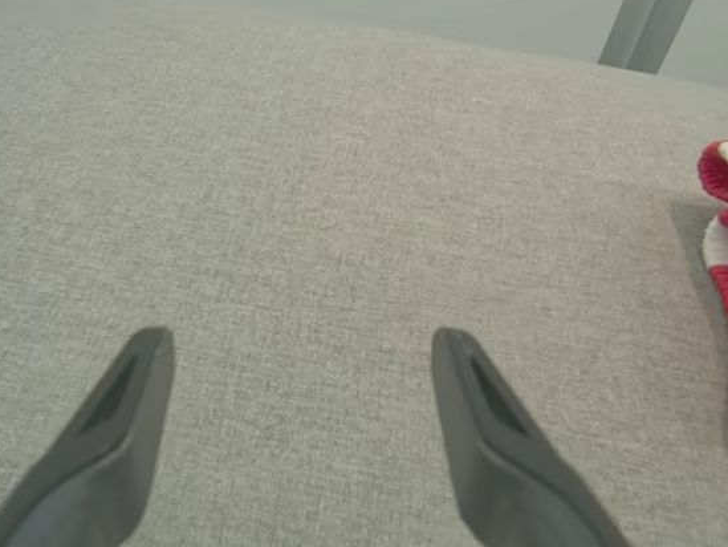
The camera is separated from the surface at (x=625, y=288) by 23 cm.
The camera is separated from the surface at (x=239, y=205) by 23 cm.
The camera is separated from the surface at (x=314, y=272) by 21 cm.
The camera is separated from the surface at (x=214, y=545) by 14 cm.
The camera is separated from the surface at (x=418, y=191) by 25 cm.
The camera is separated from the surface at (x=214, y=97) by 29 cm.
